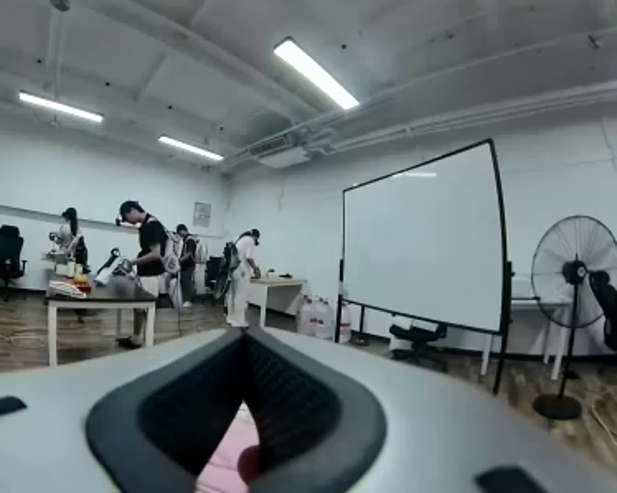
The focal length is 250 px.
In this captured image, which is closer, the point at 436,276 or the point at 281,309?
the point at 436,276

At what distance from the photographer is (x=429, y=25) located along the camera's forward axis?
219.3 cm

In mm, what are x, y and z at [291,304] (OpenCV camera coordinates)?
(-291, 1044, 4527)

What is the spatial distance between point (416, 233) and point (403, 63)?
9.107 ft

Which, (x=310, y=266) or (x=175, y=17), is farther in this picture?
(x=310, y=266)

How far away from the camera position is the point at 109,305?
136.8 cm

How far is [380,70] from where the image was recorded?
2.96 metres

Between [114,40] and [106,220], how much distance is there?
3232mm

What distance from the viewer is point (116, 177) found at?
3737mm

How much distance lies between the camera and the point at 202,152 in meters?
3.78

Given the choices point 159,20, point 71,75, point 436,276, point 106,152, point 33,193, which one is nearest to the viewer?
point 436,276

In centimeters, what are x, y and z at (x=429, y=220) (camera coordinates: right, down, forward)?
(69.0, -13.4, 140.3)

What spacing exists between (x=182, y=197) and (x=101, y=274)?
363.6cm

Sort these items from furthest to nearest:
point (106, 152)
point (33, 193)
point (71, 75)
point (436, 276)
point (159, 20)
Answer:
point (106, 152) → point (33, 193) → point (71, 75) → point (159, 20) → point (436, 276)

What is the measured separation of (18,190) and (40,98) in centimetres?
194.8

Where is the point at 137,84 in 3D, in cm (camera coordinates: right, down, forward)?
(-239.6, -234.1, 256.7)

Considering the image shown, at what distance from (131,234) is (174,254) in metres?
2.93

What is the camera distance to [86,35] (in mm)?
1484

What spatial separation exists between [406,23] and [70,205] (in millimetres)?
5828

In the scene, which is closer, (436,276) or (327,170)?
(436,276)

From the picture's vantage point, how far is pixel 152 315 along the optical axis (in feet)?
5.38

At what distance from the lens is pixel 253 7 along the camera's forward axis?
185.0cm

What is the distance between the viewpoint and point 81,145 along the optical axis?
311.7cm
